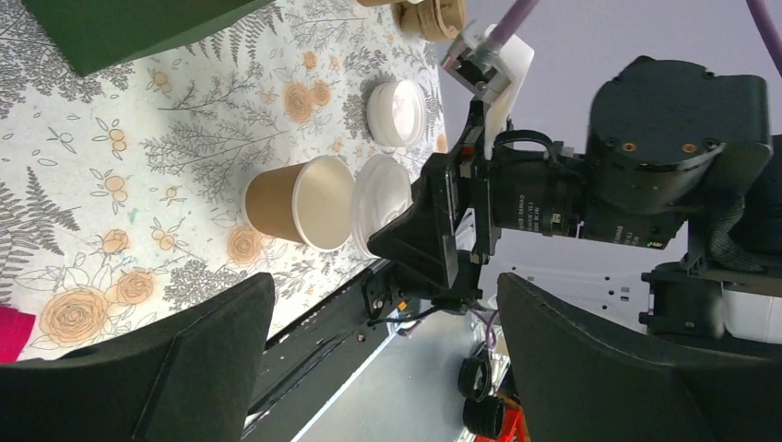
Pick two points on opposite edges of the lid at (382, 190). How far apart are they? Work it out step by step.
True size ≈ 7.4 cm
Edges: (353, 237), (400, 164)
Size in pixels = √((400 − 353)² + (237 − 164)²) = 87 px
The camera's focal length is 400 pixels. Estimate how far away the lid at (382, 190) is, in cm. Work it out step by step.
Distance from the camera = focal length × true size / size in pixels = 400 × 7.4 / 87 = 34.0 cm
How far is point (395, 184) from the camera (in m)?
0.34
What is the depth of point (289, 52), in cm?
43.5
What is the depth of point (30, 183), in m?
0.26
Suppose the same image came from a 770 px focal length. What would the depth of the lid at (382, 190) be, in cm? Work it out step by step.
Distance from the camera = focal length × true size / size in pixels = 770 × 7.4 / 87 = 65.5 cm
